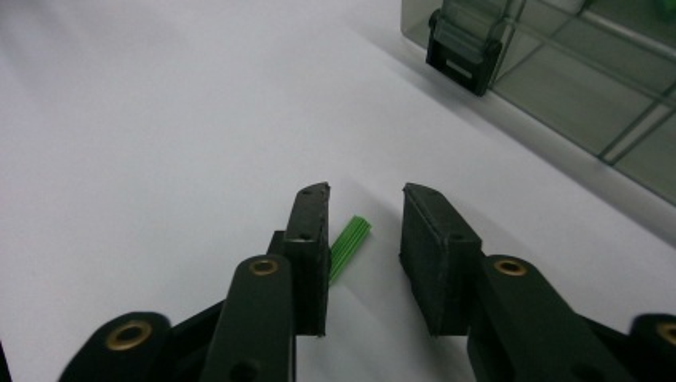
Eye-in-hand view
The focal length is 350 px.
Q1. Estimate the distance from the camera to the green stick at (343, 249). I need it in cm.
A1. ~11.1 centimetres.

